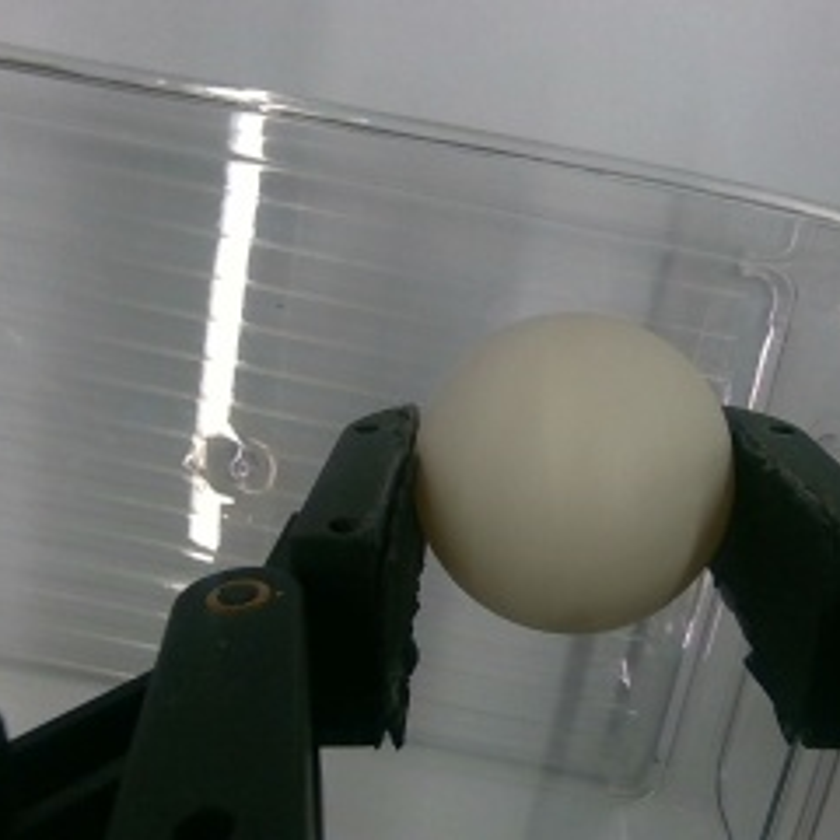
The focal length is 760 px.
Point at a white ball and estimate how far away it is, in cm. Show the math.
Location: (575, 446)
Edges: (421, 474), (729, 474)
Size in the image = 729 - 421 = 308 px
Real size ~ 3.3 cm
Distance from the camera = focal length * real size / size in the image = 760 * 3.3 / 308 = 8.1 cm
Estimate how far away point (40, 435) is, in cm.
20.3
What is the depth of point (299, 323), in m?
0.19
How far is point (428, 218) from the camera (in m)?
0.19
